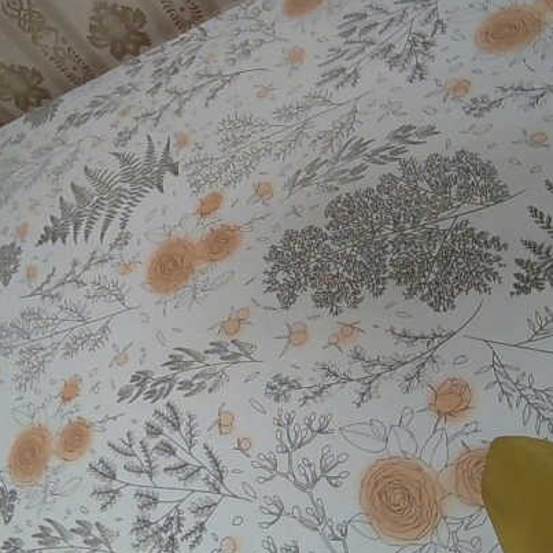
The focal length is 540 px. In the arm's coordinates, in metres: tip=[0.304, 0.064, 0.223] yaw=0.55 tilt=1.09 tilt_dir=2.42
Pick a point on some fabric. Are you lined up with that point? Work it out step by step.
Fabric: pixel (239, 299)
Going straight down, the gripper lands at: (434, 547)
Offset right in the image ≈ -0.091 m
Offset up in the image ≈ 0.153 m
Image right, in the arm's axes = (cos(yaw), sin(yaw)) = (cos(0.55), sin(0.55)) = (0.853, 0.523)
Image up, in the arm's axes = (-sin(yaw), cos(yaw)) = (-0.523, 0.853)
Move = offset right × image right + offset up × image up = -0.091 × (0.853, 0.523) + 0.153 × (-0.523, 0.853) = (-0.158, 0.083) m
New position = tip + move = (0.304, 0.064) + (-0.158, 0.083) = (0.146, 0.147) m
Distance to move = √((-0.158)² + 0.083²) = 0.178 m
Lined up (within 0.02 m)? 0.178 ≥ 0.02, so no
